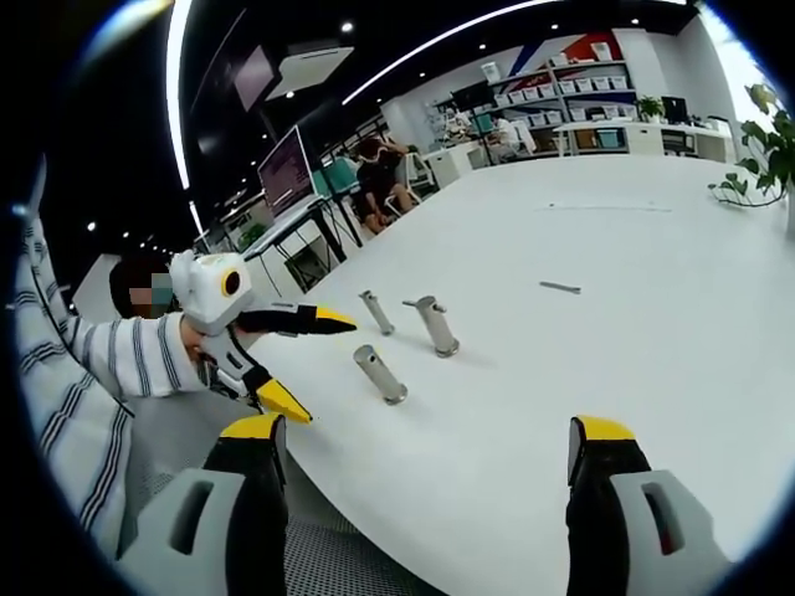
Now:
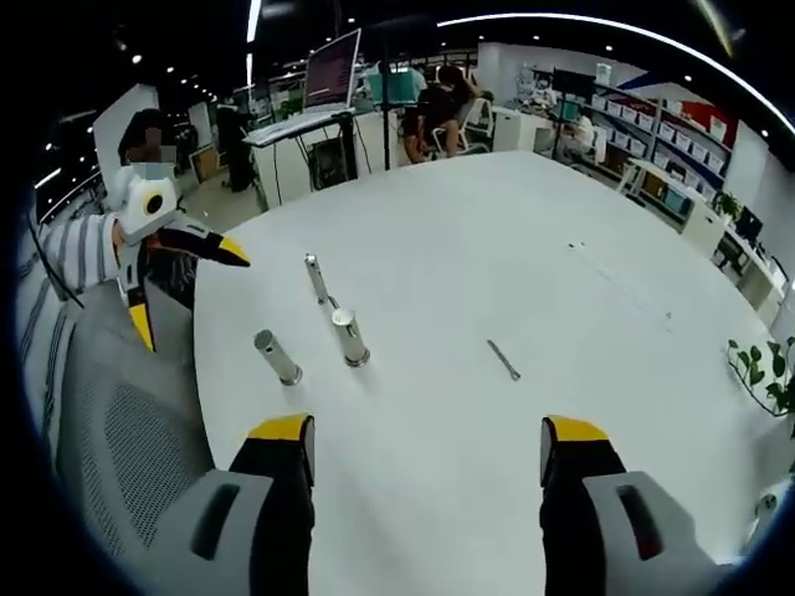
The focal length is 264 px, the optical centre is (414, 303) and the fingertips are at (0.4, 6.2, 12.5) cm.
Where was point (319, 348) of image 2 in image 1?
[410, 361]
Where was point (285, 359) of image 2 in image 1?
[387, 374]
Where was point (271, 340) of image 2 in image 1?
[372, 351]
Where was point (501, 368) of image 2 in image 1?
[562, 293]
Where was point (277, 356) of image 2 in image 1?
[380, 369]
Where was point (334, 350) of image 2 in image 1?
[424, 356]
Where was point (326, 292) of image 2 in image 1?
[388, 322]
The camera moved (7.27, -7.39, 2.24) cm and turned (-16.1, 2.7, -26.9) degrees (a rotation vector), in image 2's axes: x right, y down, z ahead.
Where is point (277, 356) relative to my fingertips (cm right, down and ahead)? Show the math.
Match in image 1: (380, 369)
Lens distortion: too large to triangulate
Depth ≈ 20.2 cm
Right of the camera ≈ -11.8 cm
Down from the camera ≈ 4.6 cm
From the fingertips = (right, down, depth) - fingertips = (-11.8, 4.6, 20.2) - (0.4, 6.2, 12.5) = (-12.2, -1.6, 7.7) cm
Between the fingers? no
